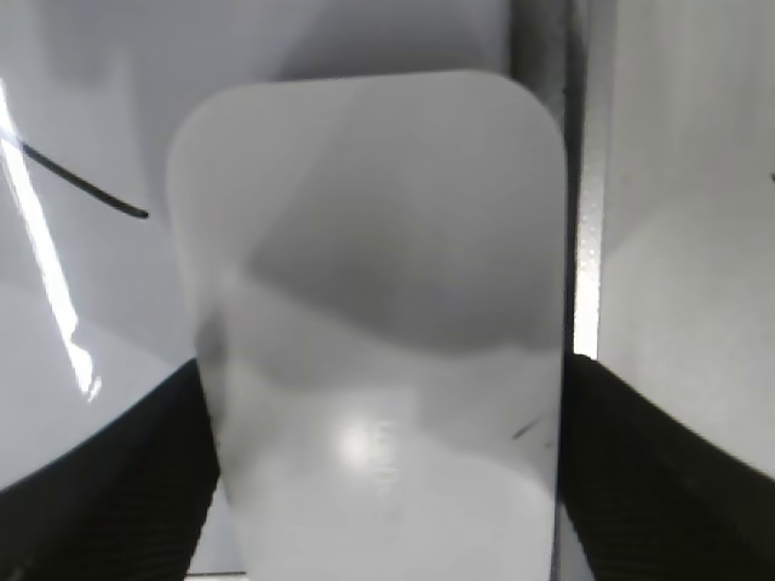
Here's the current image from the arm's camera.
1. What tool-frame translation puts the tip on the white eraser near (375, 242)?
Head 0cm left, 4cm up and 1cm back.
